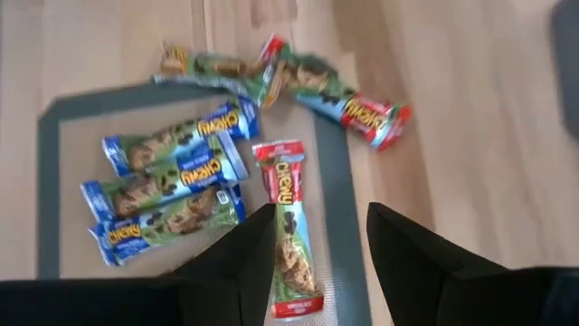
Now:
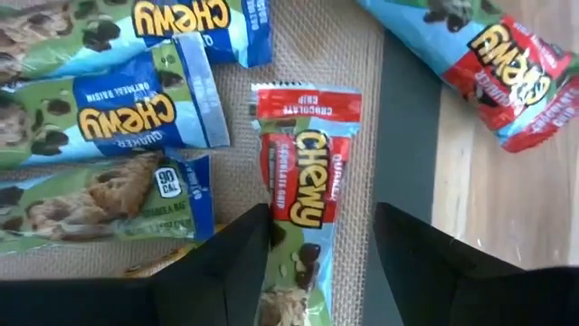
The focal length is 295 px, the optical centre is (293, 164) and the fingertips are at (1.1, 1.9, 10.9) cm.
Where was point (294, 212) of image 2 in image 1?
[279, 199]
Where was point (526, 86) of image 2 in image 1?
[372, 122]
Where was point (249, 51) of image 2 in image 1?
[249, 131]
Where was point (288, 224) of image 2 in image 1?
[277, 205]
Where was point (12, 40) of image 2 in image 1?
[150, 149]
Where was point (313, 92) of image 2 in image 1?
[280, 144]
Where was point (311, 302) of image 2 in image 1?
[295, 239]
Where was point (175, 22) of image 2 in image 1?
[215, 127]
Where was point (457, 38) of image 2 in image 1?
[336, 108]
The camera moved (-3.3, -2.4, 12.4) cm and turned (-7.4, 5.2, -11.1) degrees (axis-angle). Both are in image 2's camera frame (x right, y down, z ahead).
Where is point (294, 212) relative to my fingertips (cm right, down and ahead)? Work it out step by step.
Same point in image 1: (279, 199)
Lens distortion: small
Corrected for the turn = (279, 199) rotated by (7.4, -5.2, 11.1) degrees = (249, 155)
Shift in y = 155 − 212 = -57 px
Pixels from centre = 155 − 164 = -9 px
Depth = (focal length × move down − pixels from centre × move ahead) ÷ shift = (295 × (-2.4) − (-9) × 12.4) ÷ (-57) = (-708 − (-111.6)) ÷ (-57) = -596.4 ÷ (-57) = 10.5 cm
Right of the camera = (x − centre x) × depth ÷ focal length = (294 − 293) × 10.5 ÷ 295 = 0.0 cm
Down from the camera = (y − centre y) × depth ÷ focal length = (212 − 164) × 10.5 ÷ 295 = 1.7 cm
From the fingertips = (right, down, depth) − fingertips = (0.0, 1.7, 10.5) − (1.1, 1.9, 10.9) = (-1.1, -0.2, -0.4) cm
Between the fingers? yes
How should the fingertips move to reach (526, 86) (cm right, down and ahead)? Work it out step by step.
Same point in image 1: (372, 122)
Lens distortion: small
Corrected for the turn = (372, 122) rotated by (7.4, -5.2, 11.1) degrees = (356, 97)
Shift in x = 356 − 526 = -170 px
Pixels from centre = 356 − 293 = 63 px
Depth = (focal length × move right − pixels from centre × move ahead) ÷ shift = (295 × (-3.3) − 63 × 12.4) ÷ (-170) = (-973.5 − 781.2) ÷ (-170) = -1754.7 ÷ (-170) = 10.3 cm
Right of the camera = (x − centre x) × depth ÷ focal length = (526 − 293) × 10.3 ÷ 295 = 8.1 cm
Down from the camera = (y − centre y) × depth ÷ focal length = (86 − 164) × 10.3 ÷ 295 = -2.7 cm
From the fingertips = (right, down, depth) − fingertips = (8.1, -2.7, 10.3) − (1.1, 1.9, 10.9) = (7.0, -4.6, -0.6) cm
Between the fingers? no
